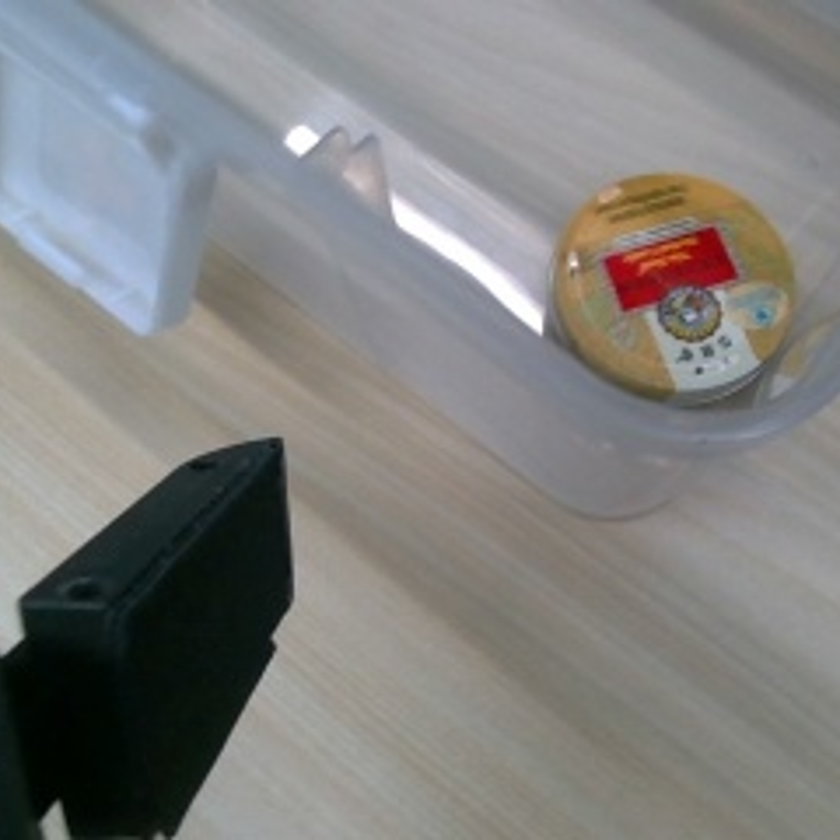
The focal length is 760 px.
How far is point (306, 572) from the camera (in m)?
0.214
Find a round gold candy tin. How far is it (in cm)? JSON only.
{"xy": [670, 295], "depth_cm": 20.9}
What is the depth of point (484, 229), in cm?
25.0
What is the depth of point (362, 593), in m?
0.213
